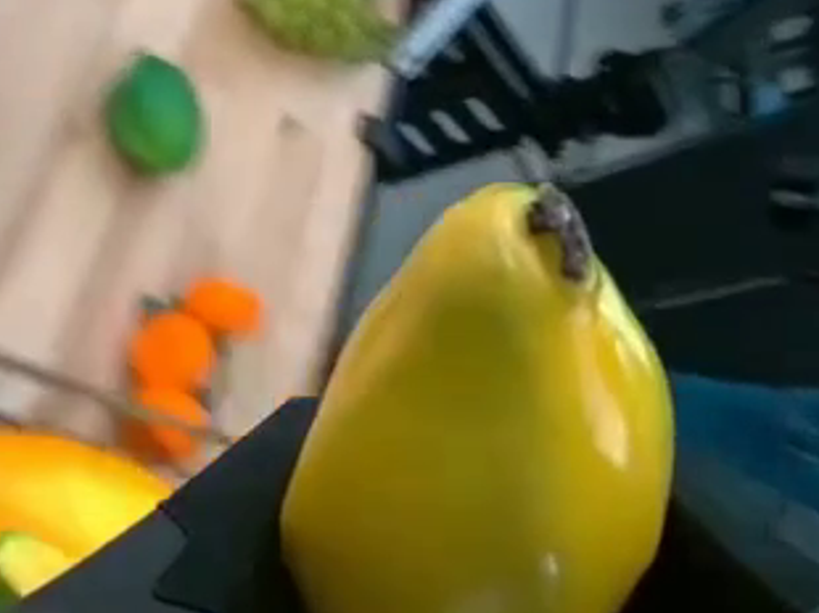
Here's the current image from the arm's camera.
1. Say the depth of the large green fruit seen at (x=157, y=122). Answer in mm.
464
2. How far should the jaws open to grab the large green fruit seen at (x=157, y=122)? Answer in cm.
5.6
